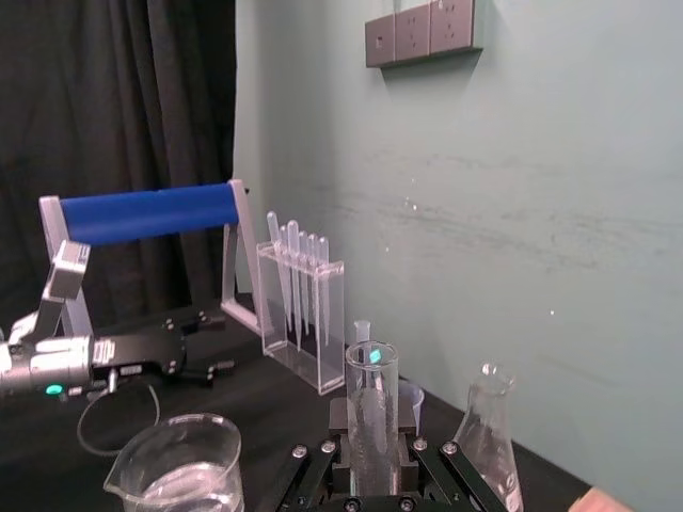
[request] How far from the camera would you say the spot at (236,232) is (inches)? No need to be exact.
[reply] Approx. 31 in.
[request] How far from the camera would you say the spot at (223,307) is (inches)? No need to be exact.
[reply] Approx. 34 in.
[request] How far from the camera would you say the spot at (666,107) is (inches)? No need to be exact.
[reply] Approx. 21 in.
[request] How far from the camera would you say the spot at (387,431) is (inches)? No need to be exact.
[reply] Approx. 6 in.
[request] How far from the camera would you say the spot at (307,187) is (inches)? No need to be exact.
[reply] Approx. 48 in.
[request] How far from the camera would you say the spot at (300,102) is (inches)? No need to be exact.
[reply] Approx. 46 in.
